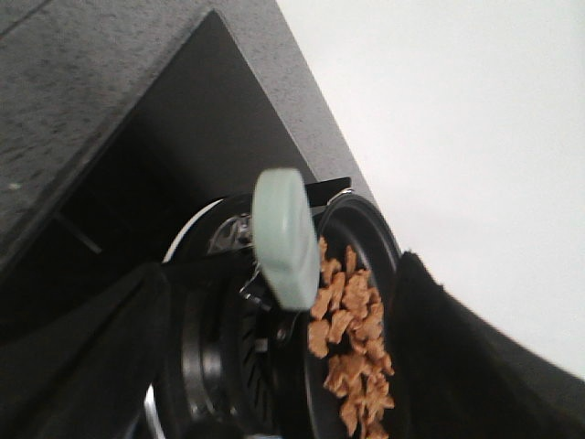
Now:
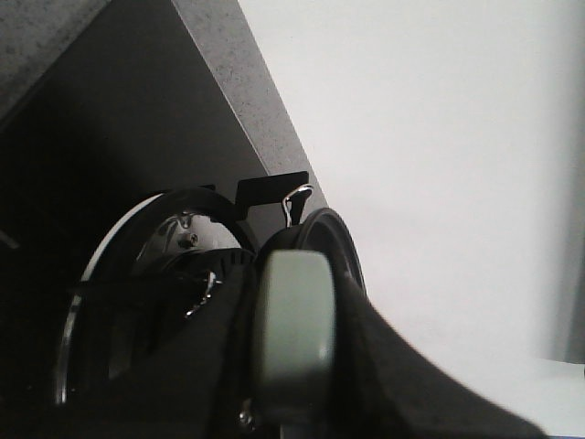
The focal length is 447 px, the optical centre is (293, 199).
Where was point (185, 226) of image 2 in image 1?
[243, 226]
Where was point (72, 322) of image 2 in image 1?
hidden
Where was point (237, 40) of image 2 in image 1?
[290, 65]
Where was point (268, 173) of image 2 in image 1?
[318, 180]
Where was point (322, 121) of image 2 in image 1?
[371, 133]
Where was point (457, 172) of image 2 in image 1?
[507, 178]
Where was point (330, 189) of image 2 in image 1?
[382, 198]
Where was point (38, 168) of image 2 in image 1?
[132, 176]
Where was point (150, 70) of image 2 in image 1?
[215, 97]
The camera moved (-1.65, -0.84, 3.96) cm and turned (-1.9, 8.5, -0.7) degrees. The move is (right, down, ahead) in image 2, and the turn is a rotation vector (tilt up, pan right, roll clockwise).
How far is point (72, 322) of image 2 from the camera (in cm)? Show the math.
Match in image 1: hidden, so can't triangulate
Depth by eye ≈ 17.5 cm
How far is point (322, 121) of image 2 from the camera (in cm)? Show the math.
Match in image 1: (371, 133)
Lens distortion: small
Without the rotation = (371, 133) rotated by (1.9, -8.5, 0.7) degrees = (305, 119)
Parallax in x = 305 − 322 = -17 px
Pixels from centre = 305 − 293 = 12 px
Depth = (focal length × move right − pixels from centre × move ahead) ÷ parallax = (447 × (-1.65) − 12 × 3.96) ÷ (-17) = (-737.55 − 47.52) ÷ (-17) = -785.07 ÷ (-17) = 46.2 cm
